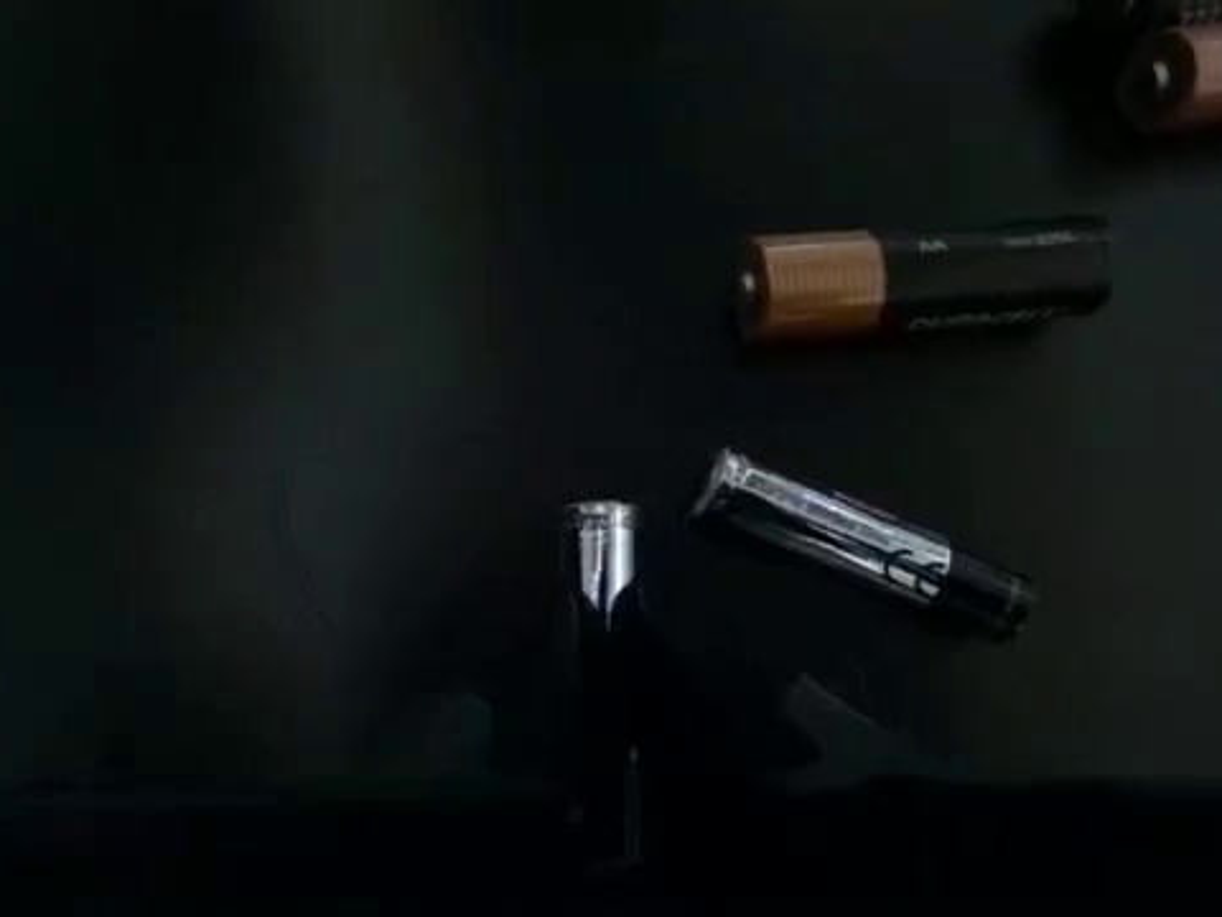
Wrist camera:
the dark copper-ended battery at (838, 284) how wide -> 1.1 centimeters
What's the biggest dimension of the dark copper-ended battery at (838, 284)? -> 4.5 centimeters
